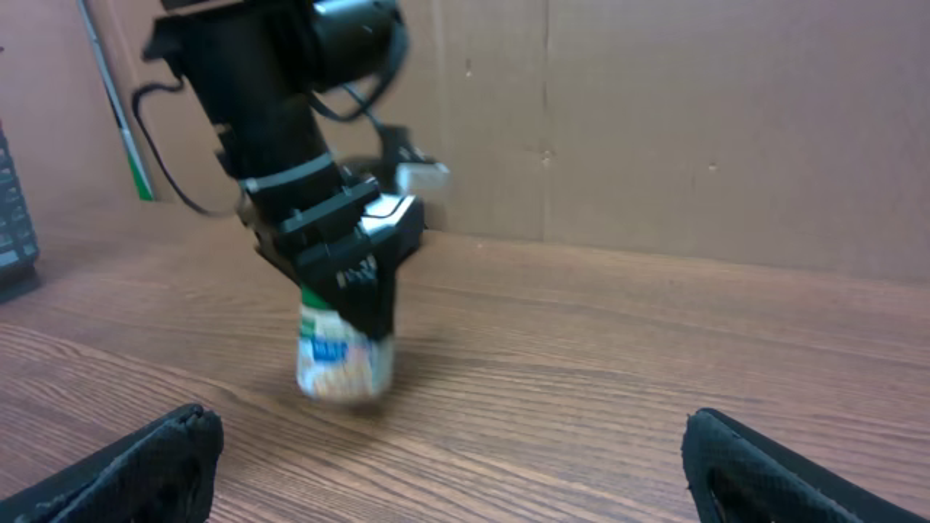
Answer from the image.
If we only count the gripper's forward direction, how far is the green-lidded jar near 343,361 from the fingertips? 179 mm
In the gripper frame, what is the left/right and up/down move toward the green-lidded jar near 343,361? 78 mm left, 116 mm down
